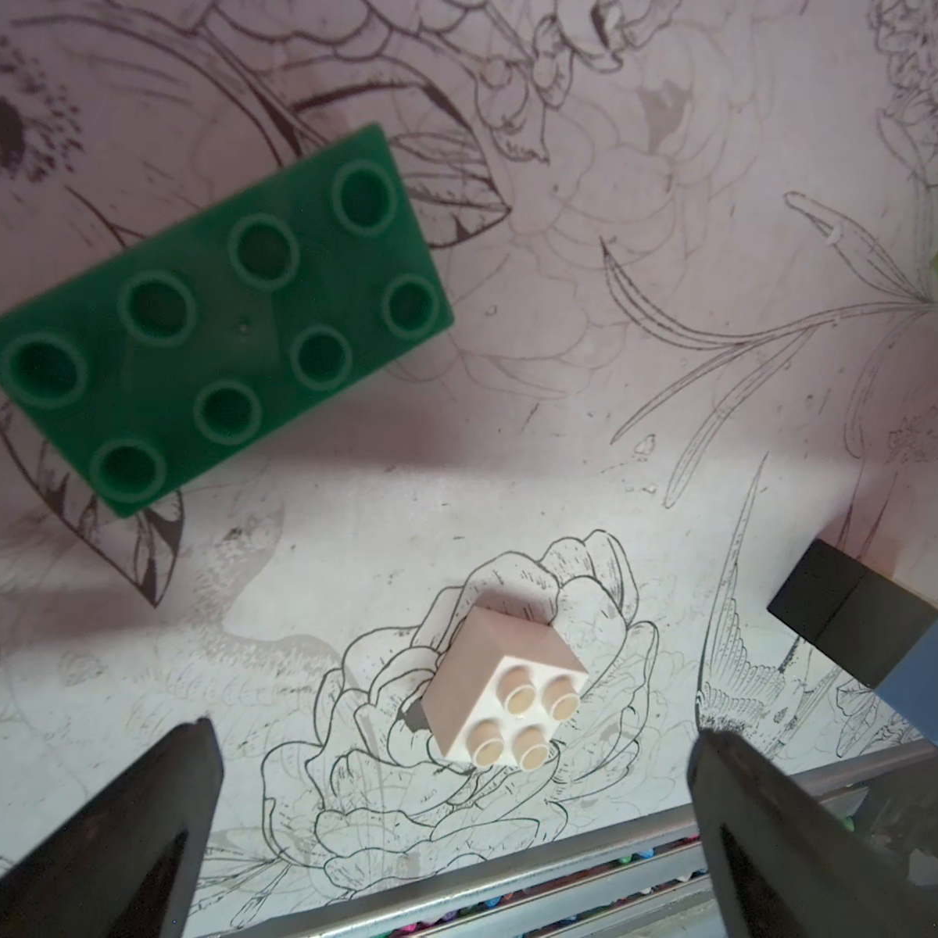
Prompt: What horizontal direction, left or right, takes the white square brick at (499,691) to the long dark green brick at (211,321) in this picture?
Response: Left

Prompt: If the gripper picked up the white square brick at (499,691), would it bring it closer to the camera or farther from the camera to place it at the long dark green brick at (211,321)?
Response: Closer

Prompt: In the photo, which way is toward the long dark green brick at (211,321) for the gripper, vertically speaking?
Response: Up

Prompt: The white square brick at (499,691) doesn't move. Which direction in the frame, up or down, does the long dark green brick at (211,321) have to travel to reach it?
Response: Down

